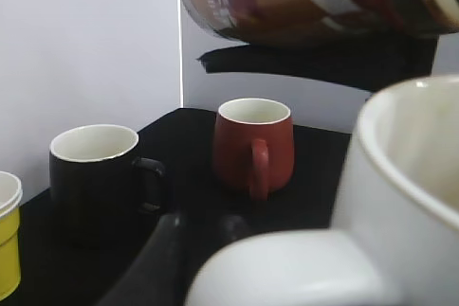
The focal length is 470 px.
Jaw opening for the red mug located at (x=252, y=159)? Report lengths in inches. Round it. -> 3 inches.
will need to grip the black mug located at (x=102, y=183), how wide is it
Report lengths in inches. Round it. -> 4 inches.
